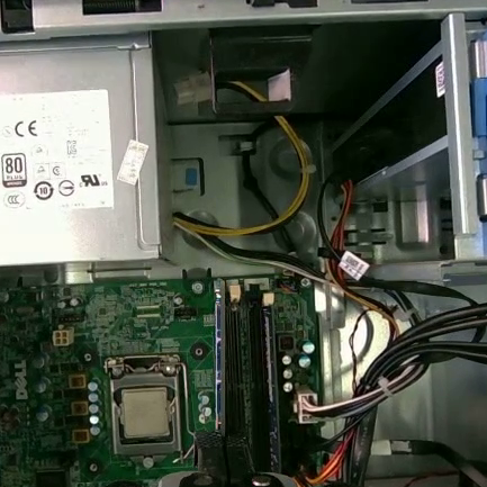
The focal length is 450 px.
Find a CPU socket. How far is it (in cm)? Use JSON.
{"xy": [146, 407], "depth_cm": 29.5}
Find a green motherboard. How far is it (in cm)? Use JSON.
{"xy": [99, 379], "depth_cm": 29.9}
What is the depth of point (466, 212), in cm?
15.3
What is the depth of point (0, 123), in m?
0.160
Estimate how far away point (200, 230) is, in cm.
28.5
